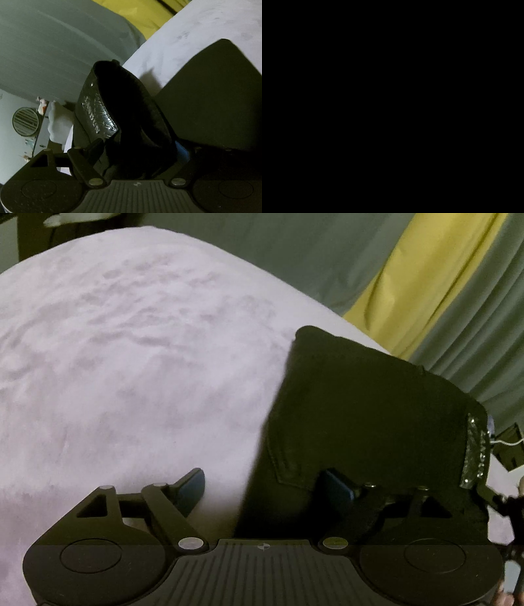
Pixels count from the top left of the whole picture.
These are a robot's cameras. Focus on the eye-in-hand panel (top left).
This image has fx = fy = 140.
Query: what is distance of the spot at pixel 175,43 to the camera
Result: 23.0 centimeters
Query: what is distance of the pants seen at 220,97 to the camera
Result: 10.2 centimeters
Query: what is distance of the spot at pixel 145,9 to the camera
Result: 68.1 centimeters
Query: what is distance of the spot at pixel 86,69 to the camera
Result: 120.0 centimeters
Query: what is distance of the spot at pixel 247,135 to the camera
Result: 7.7 centimeters
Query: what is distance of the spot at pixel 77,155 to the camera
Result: 8.2 centimeters
